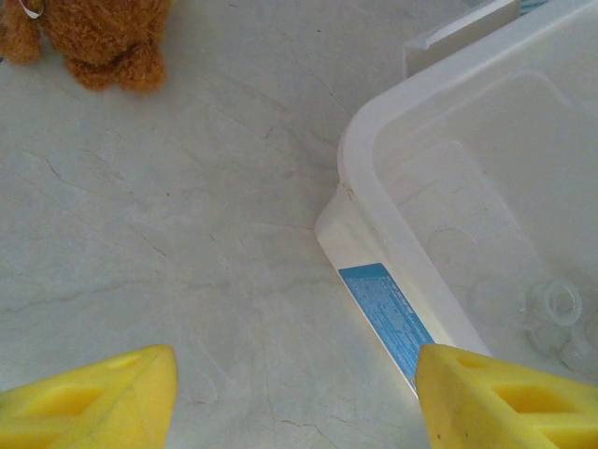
| line length the brown teddy bear near (93, 36) to pixel (320, 396) | 324 mm |
| camera depth of pixel (97, 258) | 288 mm |
| dist pixel (100, 328) to pixel (306, 217) | 187 mm |
| the brown teddy bear near (93, 36) distance to camera | 260 mm |
| distance from pixel (86, 282) to pixel (97, 258) | 20 mm |
| Euclidean distance pixel (189, 293) to pixel (179, 84) | 184 mm |
| pixel (179, 84) camera range | 327 mm |
| pixel (100, 328) depth estimate | 280 mm |
